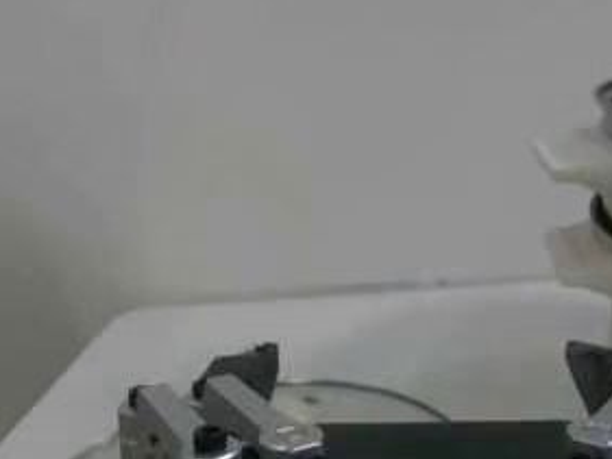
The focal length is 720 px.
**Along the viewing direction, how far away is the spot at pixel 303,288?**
0.736 m.

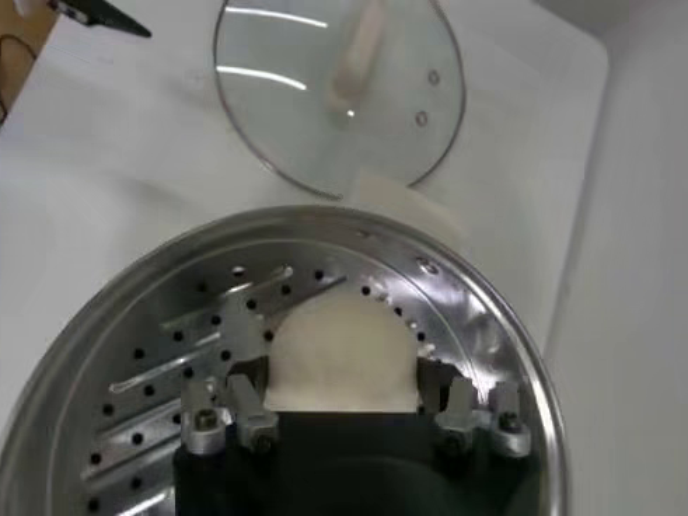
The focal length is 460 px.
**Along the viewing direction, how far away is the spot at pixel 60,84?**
0.402 m.

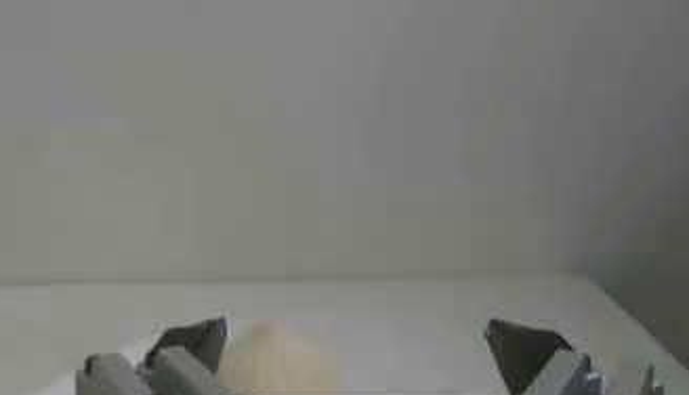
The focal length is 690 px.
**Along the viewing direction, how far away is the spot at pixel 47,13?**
0.567 m.

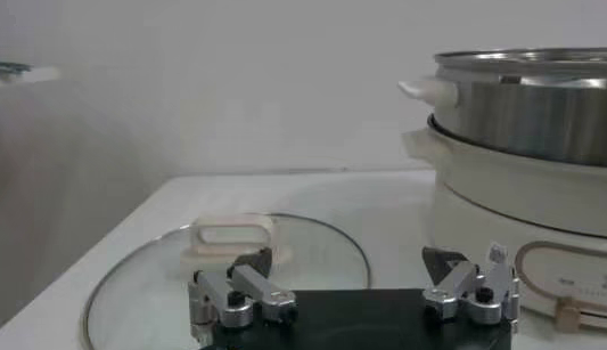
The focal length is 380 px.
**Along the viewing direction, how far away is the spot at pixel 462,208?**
0.348 m.

